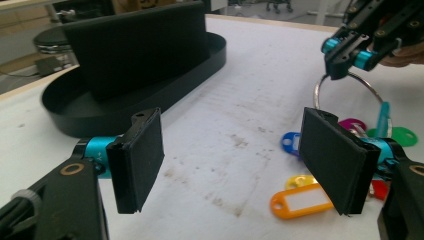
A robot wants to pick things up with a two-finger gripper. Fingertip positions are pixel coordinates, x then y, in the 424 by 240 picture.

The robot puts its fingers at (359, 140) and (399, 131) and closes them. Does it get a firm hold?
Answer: No

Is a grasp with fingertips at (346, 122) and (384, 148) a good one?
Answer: No

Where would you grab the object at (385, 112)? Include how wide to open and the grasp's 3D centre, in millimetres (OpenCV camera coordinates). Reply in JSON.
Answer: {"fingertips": [[359, 123], [398, 131]], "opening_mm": 33, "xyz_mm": [169, 8, 218]}

